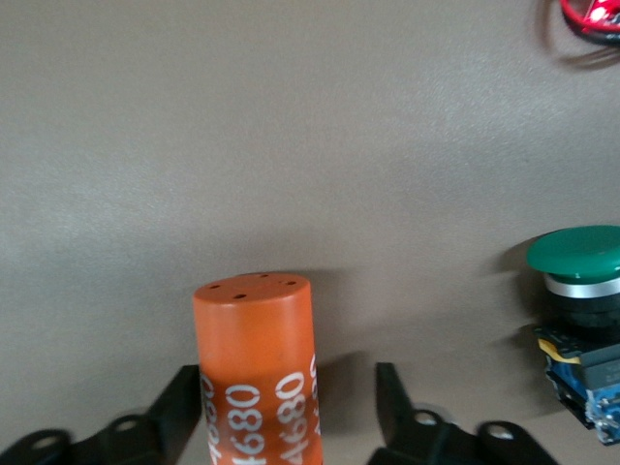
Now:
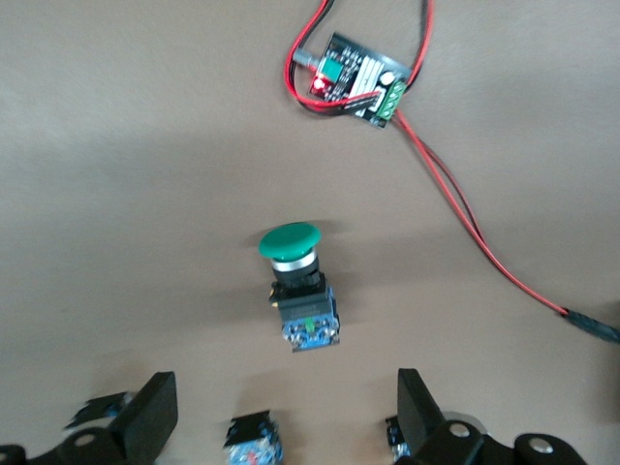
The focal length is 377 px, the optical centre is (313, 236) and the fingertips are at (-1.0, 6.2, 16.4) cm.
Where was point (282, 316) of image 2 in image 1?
[592, 379]
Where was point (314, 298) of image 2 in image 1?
out of view
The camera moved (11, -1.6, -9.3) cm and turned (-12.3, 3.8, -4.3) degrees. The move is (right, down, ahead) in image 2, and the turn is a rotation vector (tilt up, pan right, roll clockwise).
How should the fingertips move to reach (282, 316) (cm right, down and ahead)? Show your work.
In image 1: (592, 379)
Lens distortion: small
Corrected for the turn = (592, 379) rotated by (12.3, -3.8, 4.3) degrees = (533, 305)
Shift in x = 533 - 282 = 251 px
Pixels from centre = 533 - 313 = 220 px
Depth = (focal length · move right - pixels from centre · move ahead) / shift = (377 · 11 - 220 · (-9.3)) / 251 = (4147 - (-2046)) / 251 = 6193 / 251 = 24.7 cm
Right of the camera = (x - centre x) · depth / focal length = (282 - 313) · 24.7 / 377 = -2.0 cm
Down from the camera = (y - centre y) · depth / focal length = (316 - 236) · 24.7 / 377 = 5.2 cm
Offset = (right, down, depth) - fingertips = (-2.0, 5.2, 24.7) - (-1.0, 6.2, 16.4) = (-1.0, -1.0, 8.3) cm
Is that point where the fingertips would close? no
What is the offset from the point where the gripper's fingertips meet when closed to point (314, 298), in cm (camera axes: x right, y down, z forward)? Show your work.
In image 1: out of view, so can't triangulate
Depth by eye ≈ 23.4 cm
Right of the camera = (x - centre x) · depth / focal length = (314 - 313) · 23.4 / 377 = 0.1 cm
Down from the camera = (y - centre y) · depth / focal length = (298 - 236) · 23.4 / 377 = 3.8 cm
Offset = (right, down, depth) - fingertips = (0.1, 3.8, 23.4) - (-1.0, 6.2, 16.4) = (1.1, -2.4, 7.0) cm
Is that point where the fingertips would close? no
